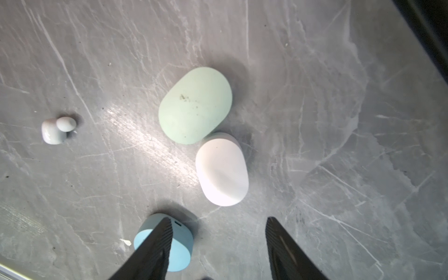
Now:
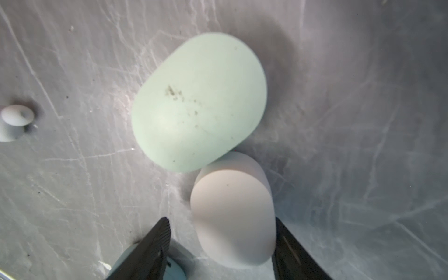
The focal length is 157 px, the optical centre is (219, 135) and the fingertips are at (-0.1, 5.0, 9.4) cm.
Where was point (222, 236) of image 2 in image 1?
[216, 181]
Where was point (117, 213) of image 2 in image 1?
[137, 192]
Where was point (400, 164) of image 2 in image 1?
[313, 129]
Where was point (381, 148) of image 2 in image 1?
[301, 121]
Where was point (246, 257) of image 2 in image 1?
[232, 195]
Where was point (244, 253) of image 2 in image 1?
[231, 193]
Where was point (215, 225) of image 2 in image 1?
[212, 173]
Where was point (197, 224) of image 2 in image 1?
[200, 177]
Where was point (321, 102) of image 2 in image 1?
[265, 97]
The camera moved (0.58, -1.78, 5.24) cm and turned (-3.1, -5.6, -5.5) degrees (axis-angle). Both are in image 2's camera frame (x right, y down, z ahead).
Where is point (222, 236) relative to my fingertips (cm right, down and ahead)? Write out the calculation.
Match in image 1: (216, 181)
Lens distortion: small
With the camera's turn undone = (216, 181) rotated by (3.1, 5.6, 5.5) degrees = (227, 172)
Parallax in y = 172 − 236 = -64 px
Pixels from centre = 172 − 135 = 37 px
Depth = (focal length × move down − pixels from centre × move ahead) ÷ parallax = (157 × (-1.78) − 37 × 5.24) ÷ (-64) = (-279.46 − 193.88) ÷ (-64) = -473.34 ÷ (-64) = 7.4 cm
Right of the camera ≈ 0.2 cm
Down from the camera ≈ 4.4 cm
Offset = (right, down, depth) − fingertips = (0.2, 4.4, 7.4) − (-0.1, 5.0, 9.4) = (0.3, -0.6, -2.0) cm
Would closing now pinch that exact spot? maybe
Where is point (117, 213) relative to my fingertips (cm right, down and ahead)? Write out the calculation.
Match in image 1: (137, 192)
Lens distortion: small
With the camera's turn undone = (137, 192) rotated by (3.1, 5.6, 5.5) degrees = (152, 173)
Parallax in y = 173 − 213 = -40 px
Pixels from centre = 173 − 135 = 38 px
Depth = (focal length × move down − pixels from centre × move ahead) ÷ parallax = (157 × (-1.78) − 38 × 5.24) ÷ (-40) = (-279.46 − 199.12) ÷ (-40) = -478.58 ÷ (-40) = 12.0 cm
Right of the camera ≈ -7.8 cm
Down from the camera ≈ 5.6 cm
Offset = (right, down, depth) − fingertips = (-7.8, 5.6, 12.0) − (-0.1, 5.0, 9.4) = (-7.7, 0.6, 2.6) cm
Would closing now pinch that exact spot? no
